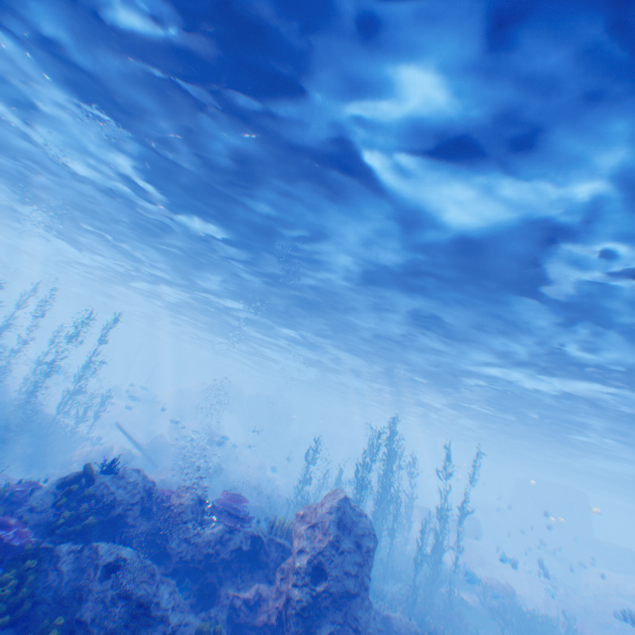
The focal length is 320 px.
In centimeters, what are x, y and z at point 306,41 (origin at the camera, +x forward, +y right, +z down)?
(638, -23, -556)

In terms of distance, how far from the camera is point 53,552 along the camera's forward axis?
630 centimetres

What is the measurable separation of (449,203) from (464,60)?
3526mm

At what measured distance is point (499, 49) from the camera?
18.0 ft

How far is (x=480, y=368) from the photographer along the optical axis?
62.0ft

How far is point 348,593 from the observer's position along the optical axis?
7199 millimetres

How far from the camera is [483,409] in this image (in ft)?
88.3

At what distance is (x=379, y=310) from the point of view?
16422mm

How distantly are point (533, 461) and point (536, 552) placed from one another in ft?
33.4

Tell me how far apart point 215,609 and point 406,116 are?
1208 cm

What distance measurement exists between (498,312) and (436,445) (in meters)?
60.9

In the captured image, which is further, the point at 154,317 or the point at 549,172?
the point at 154,317

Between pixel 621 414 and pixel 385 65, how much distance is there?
22154 millimetres

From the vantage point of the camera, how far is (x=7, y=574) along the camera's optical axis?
5.50 m

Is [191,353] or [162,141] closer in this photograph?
[162,141]

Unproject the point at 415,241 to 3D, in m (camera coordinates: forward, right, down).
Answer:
(10.70, 3.29, -2.56)

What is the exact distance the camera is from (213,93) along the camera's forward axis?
820 cm

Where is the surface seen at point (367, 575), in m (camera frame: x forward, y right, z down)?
(7.77, 1.23, 6.32)

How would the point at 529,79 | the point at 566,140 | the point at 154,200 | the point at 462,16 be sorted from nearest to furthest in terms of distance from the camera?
the point at 462,16, the point at 529,79, the point at 566,140, the point at 154,200

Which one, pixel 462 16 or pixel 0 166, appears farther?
pixel 0 166

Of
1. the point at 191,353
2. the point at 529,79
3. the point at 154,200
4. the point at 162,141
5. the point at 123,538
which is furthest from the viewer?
the point at 191,353

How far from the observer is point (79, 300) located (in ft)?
167

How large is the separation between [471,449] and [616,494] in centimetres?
1782
